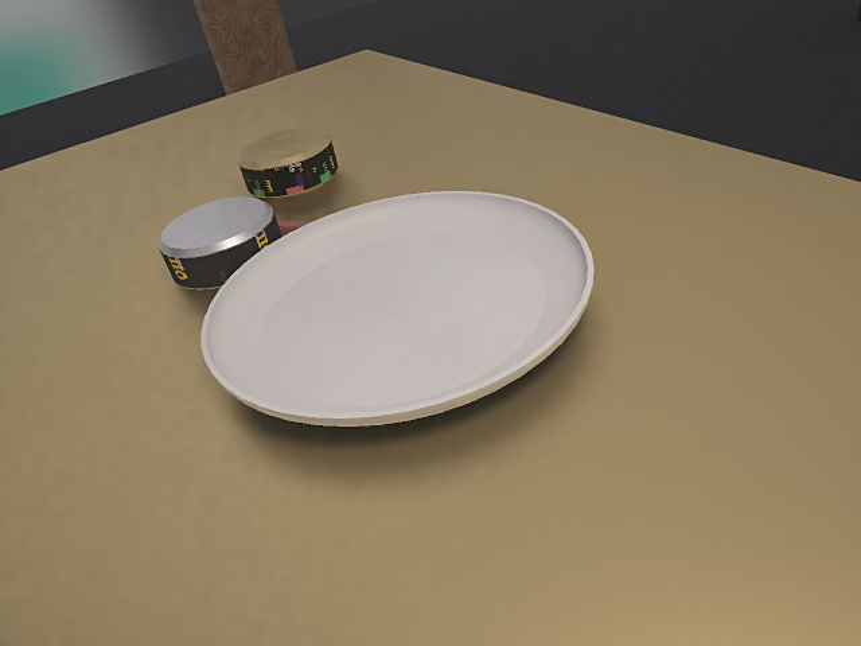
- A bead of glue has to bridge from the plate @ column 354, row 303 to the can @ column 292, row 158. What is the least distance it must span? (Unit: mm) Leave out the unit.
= 104
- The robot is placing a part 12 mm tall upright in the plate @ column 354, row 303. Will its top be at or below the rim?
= Yes
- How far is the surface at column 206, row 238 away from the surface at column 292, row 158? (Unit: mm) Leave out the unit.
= 136
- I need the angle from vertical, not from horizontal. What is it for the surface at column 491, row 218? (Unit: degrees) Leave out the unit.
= 61
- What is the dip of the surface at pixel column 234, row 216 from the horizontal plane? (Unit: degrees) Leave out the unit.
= 0
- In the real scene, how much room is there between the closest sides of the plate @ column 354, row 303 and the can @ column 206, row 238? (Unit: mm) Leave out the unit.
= 9
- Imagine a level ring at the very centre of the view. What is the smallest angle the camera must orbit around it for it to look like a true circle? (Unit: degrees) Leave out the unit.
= 55
